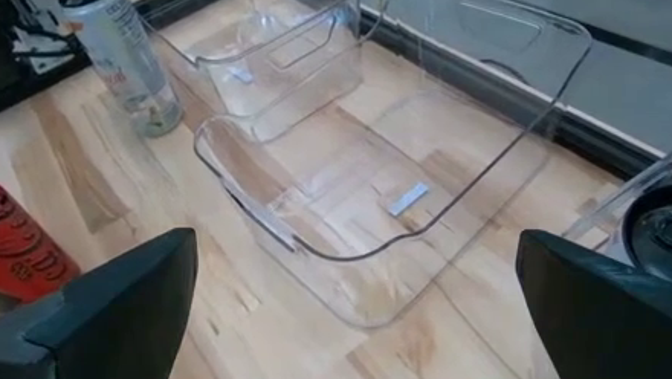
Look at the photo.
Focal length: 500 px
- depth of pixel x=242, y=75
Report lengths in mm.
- That's 427 millimetres.
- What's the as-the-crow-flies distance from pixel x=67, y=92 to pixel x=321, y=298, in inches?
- The distance is about 18 inches.
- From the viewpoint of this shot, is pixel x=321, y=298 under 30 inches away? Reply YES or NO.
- YES.
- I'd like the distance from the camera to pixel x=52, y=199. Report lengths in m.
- Roughly 0.48 metres.
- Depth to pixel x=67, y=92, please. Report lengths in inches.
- That's 24 inches.
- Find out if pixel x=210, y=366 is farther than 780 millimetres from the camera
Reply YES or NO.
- NO.
